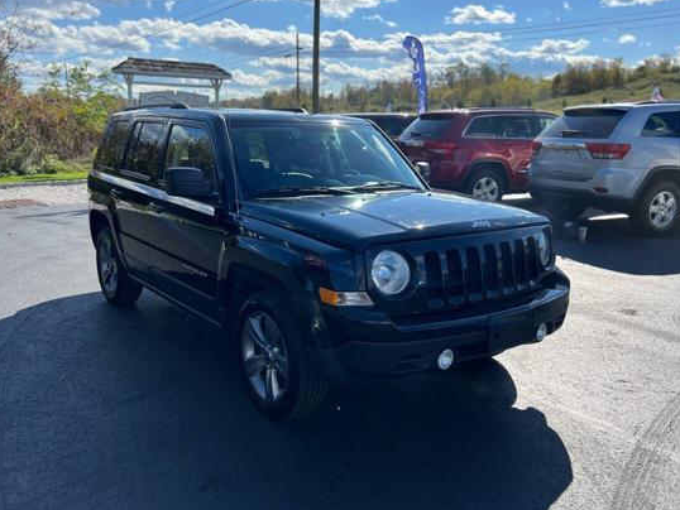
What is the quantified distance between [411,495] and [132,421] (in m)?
1.81

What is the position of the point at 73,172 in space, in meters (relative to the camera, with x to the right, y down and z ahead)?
(-8.12, -2.53, 20.03)

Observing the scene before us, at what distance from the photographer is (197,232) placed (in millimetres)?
4620

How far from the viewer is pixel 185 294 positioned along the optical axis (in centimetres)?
493

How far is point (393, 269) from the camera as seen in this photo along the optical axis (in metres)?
3.50

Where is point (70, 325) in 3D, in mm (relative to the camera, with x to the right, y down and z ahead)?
(-2416, 627, 5888)

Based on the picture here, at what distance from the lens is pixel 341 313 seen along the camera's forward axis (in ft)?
11.2

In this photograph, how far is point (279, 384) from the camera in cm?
399

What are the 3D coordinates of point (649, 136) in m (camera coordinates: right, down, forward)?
(4.41, -1.69, 9.37)

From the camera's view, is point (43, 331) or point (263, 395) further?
point (43, 331)

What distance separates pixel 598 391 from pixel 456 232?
1.74 metres

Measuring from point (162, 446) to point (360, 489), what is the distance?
46.9 inches

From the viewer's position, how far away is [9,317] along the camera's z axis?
241 inches

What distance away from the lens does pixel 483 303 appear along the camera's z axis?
3.76m

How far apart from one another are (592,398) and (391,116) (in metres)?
13.4

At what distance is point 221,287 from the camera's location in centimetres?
435

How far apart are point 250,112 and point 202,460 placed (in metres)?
2.64

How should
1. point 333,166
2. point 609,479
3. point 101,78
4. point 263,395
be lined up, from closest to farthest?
point 609,479
point 263,395
point 333,166
point 101,78

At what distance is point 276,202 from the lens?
4232mm

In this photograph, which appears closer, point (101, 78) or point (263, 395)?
point (263, 395)

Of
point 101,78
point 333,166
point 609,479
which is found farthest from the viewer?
point 101,78

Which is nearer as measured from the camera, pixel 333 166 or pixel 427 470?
pixel 427 470

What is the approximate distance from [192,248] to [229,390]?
105 cm
